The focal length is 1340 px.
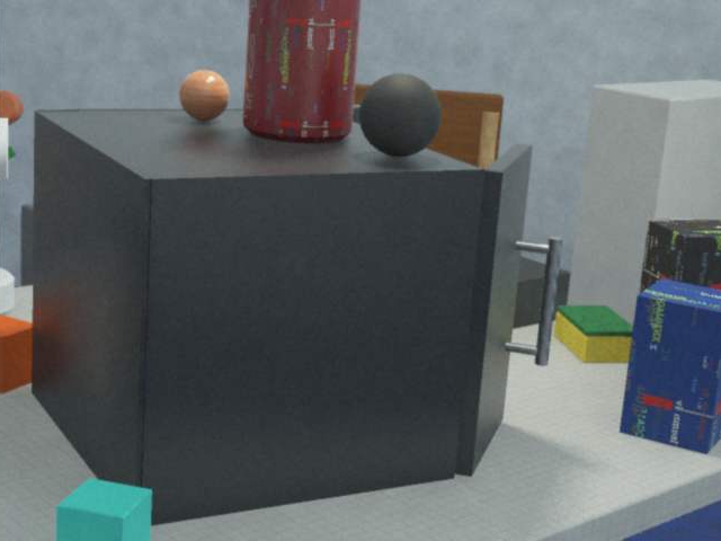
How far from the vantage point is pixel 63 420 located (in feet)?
3.419

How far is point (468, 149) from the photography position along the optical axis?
2.321 metres

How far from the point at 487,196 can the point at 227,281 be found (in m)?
0.205

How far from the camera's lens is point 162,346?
2.867ft

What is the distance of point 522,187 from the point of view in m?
1.055

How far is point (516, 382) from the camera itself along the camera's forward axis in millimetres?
1239

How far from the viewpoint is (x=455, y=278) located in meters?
0.970

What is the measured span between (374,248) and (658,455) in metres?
0.328

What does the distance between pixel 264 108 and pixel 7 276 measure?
446 millimetres

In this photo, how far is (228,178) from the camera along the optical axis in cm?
86.4

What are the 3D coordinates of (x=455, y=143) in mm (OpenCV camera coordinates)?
(164, -219, 2319)

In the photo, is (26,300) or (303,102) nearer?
(303,102)

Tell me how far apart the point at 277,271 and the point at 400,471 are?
0.638ft

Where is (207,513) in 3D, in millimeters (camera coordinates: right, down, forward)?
(-105, 167, 924)

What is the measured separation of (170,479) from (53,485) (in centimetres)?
10.6

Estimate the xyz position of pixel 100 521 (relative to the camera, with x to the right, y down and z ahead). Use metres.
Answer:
(-0.159, 0.153, 0.821)

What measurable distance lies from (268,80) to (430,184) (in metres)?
0.153

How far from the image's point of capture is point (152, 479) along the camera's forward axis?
896mm

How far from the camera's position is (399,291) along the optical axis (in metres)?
0.949
